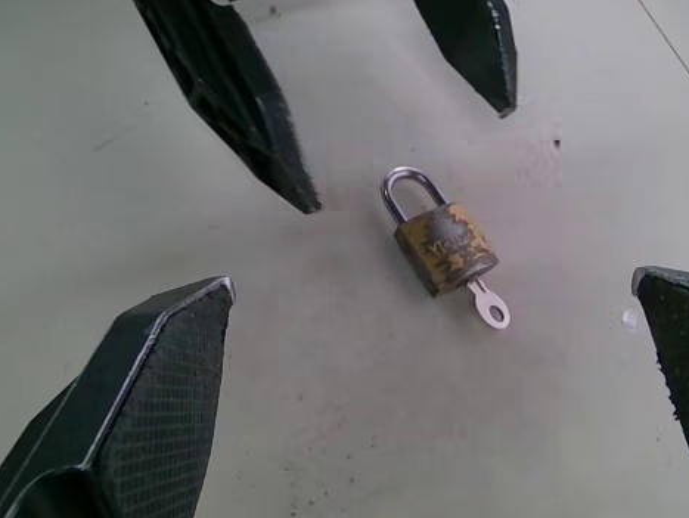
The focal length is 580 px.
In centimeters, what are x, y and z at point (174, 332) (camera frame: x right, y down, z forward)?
(-2.3, 1.0, 7.9)

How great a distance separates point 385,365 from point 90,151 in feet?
0.344

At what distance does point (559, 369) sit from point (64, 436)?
149mm

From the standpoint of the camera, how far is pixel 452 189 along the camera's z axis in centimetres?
20.0

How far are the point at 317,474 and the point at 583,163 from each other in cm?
15.5

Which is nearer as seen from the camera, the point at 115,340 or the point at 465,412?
the point at 115,340

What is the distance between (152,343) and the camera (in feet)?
0.241

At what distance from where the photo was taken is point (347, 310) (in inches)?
6.73

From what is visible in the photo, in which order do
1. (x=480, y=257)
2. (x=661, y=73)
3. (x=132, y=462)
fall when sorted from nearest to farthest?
(x=132, y=462), (x=480, y=257), (x=661, y=73)

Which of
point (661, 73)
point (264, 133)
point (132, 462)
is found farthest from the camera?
point (661, 73)

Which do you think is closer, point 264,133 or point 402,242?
point 264,133

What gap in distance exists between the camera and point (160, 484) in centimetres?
7.0

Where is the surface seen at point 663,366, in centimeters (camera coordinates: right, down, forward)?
(5.2, 1.8, 9.3)

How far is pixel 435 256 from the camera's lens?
176 mm

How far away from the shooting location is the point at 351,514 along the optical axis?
145mm

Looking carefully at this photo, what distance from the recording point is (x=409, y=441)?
0.158 m

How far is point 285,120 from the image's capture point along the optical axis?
0.137m

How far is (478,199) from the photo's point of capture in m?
0.201

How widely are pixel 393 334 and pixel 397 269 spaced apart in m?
0.022

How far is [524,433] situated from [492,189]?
0.085 meters

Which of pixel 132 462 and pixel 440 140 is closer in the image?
pixel 132 462

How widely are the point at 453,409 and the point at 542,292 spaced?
0.052 m

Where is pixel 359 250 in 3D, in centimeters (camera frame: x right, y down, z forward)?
(0.5, -0.3, 18.1)
